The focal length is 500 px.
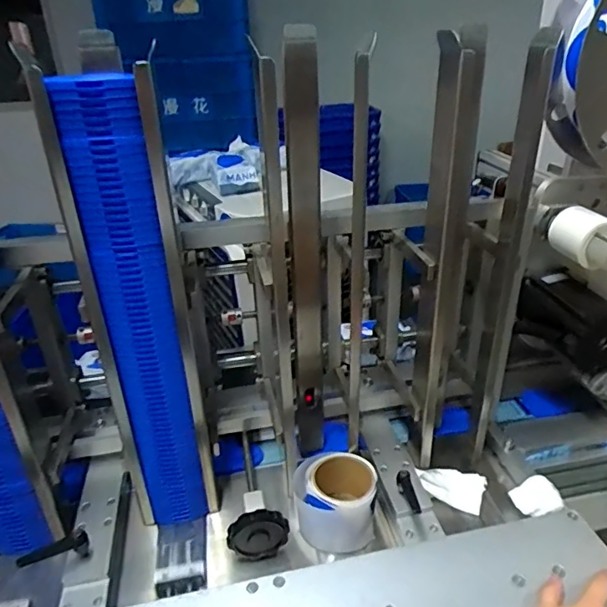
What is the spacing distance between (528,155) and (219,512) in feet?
2.001

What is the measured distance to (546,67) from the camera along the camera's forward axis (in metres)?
0.505

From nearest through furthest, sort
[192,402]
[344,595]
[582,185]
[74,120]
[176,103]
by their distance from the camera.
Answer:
1. [74,120]
2. [344,595]
3. [192,402]
4. [582,185]
5. [176,103]

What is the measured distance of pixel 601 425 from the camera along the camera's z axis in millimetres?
829

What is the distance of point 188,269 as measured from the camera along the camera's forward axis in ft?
2.121

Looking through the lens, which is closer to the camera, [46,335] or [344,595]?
[344,595]

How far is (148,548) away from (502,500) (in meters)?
0.488

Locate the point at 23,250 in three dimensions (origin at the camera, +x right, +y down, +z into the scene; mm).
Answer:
(-340, -65, 607)

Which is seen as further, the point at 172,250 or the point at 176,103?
the point at 176,103

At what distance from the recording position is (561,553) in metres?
0.577

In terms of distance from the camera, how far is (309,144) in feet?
1.888

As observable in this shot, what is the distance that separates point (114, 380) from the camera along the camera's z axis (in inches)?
22.83

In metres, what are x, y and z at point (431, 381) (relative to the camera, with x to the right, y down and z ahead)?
(0.178, 0.108, 0.689)

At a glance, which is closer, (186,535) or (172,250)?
(172,250)

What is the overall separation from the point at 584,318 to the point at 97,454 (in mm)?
734

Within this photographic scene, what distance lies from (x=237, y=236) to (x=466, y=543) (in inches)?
18.62

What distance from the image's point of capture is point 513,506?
2.198 feet

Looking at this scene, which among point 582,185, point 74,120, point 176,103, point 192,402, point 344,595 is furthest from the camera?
point 176,103

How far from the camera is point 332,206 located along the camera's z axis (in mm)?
629

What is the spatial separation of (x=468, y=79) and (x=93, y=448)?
2.219 ft

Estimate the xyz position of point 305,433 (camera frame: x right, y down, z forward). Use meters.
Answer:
(0.003, 0.210, 0.809)

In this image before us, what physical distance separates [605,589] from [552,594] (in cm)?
5.4

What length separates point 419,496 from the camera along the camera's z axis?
64.9cm
